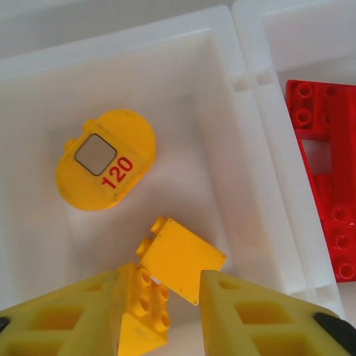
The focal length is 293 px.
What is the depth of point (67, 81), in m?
0.134
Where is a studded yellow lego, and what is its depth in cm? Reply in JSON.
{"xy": [144, 304], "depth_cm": 14.4}
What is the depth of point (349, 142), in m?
0.159
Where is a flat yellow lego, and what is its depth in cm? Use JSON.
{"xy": [181, 259], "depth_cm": 16.1}
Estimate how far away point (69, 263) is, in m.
0.180
